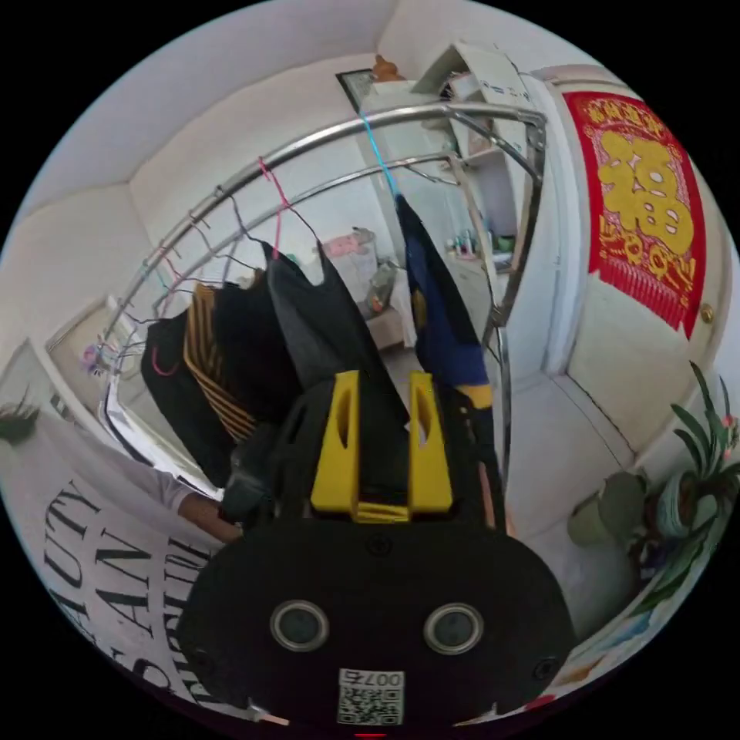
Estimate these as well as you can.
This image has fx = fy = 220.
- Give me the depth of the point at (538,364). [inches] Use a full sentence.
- From where the picture was taken, the point at (538,364) is about 46.9 in away.
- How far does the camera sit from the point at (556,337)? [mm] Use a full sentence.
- The point at (556,337) sits 1012 mm from the camera.
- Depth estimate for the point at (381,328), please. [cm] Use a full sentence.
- The point at (381,328) appears at a camera distance of 163.9 cm.
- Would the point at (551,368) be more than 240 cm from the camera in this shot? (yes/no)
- no
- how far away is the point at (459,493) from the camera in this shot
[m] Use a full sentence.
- The camera sees the point at (459,493) at a depth of 0.058 m.
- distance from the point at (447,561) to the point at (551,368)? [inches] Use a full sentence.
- Taking depth into account, the point at (447,561) and the point at (551,368) are 64.2 in apart.
